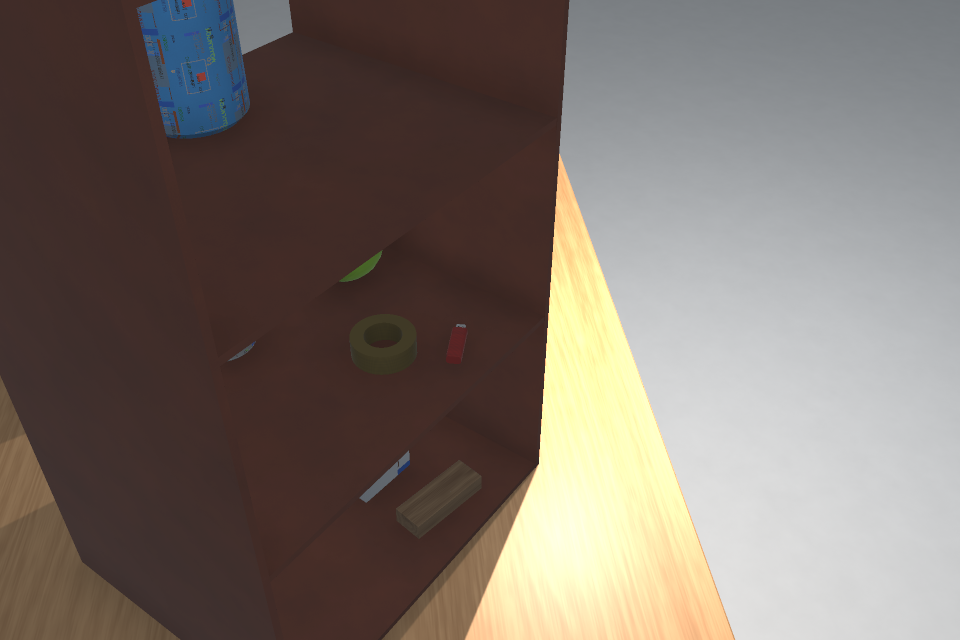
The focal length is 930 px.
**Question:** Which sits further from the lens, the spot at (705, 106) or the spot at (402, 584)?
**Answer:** the spot at (705, 106)

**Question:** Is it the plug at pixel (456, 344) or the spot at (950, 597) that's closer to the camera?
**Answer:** the plug at pixel (456, 344)

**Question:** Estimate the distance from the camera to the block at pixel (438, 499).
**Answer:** 2.9 ft

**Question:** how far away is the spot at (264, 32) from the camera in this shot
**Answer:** 11.1 ft

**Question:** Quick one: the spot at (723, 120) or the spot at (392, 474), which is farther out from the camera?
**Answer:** the spot at (723, 120)

